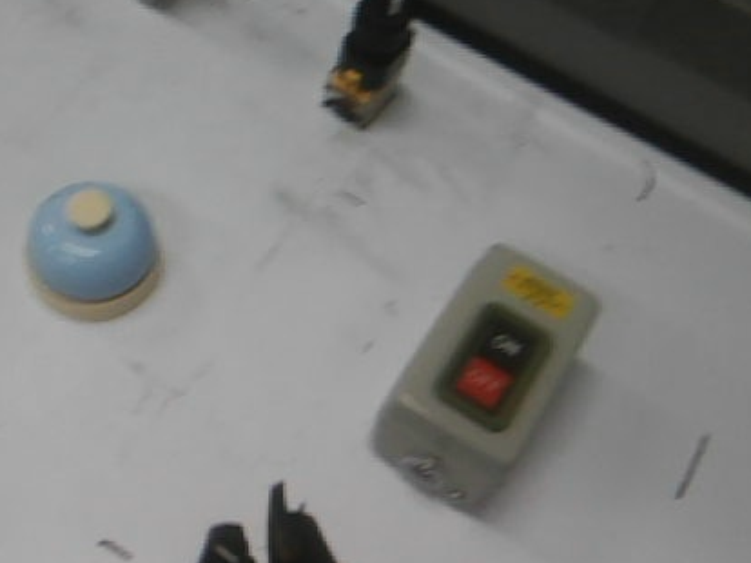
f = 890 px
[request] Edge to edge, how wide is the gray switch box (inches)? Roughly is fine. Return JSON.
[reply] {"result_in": 2}
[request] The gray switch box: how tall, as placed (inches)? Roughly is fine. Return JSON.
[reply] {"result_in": 2}
